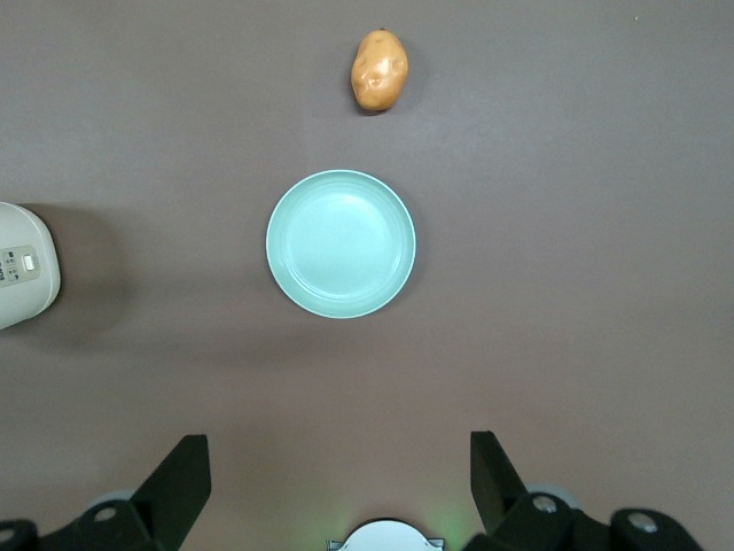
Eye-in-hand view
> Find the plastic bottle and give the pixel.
not in this picture
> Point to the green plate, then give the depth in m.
x=341, y=245, 0.60 m
